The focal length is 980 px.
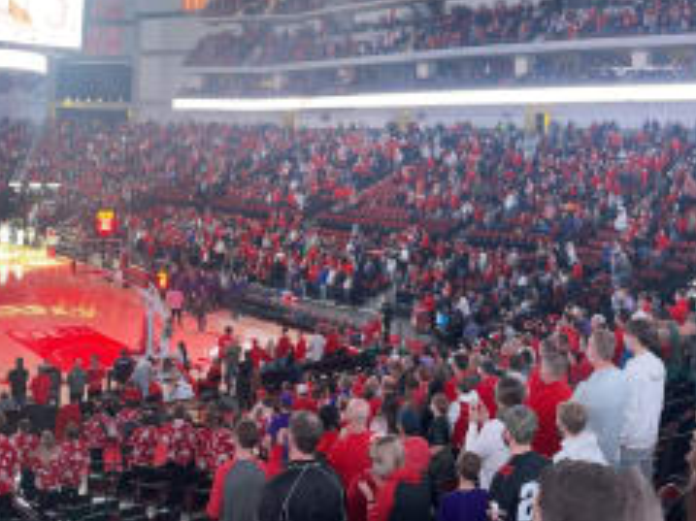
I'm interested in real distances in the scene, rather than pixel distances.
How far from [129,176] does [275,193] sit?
29.9ft

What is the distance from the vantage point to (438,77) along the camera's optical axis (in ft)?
145

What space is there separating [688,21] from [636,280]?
1750 cm

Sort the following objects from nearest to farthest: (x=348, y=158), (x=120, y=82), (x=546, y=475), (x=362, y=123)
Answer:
(x=546, y=475), (x=348, y=158), (x=362, y=123), (x=120, y=82)

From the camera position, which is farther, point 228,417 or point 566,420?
point 228,417

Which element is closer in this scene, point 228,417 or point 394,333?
point 228,417

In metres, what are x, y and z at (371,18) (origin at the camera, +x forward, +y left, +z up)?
(49.56, -1.06, 12.22)

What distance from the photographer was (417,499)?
216 inches

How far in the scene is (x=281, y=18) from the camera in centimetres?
5136

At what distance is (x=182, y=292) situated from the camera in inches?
1018

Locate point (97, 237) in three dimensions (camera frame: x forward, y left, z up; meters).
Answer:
(34.89, 9.16, 0.85)

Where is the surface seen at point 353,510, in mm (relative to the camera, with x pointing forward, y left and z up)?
(6007, -15, -1498)

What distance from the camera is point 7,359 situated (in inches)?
788

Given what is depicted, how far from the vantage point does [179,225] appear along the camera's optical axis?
31775 mm

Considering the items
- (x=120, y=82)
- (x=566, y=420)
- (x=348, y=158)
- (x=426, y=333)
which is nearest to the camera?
(x=566, y=420)

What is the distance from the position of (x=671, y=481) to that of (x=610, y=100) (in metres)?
32.7

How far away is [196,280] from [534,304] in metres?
9.01

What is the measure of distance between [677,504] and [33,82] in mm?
29330

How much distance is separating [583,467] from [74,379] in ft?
47.7

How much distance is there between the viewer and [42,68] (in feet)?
90.6

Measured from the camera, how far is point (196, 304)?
82.7 ft

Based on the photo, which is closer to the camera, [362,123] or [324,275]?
[324,275]

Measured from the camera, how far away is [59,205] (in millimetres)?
39179
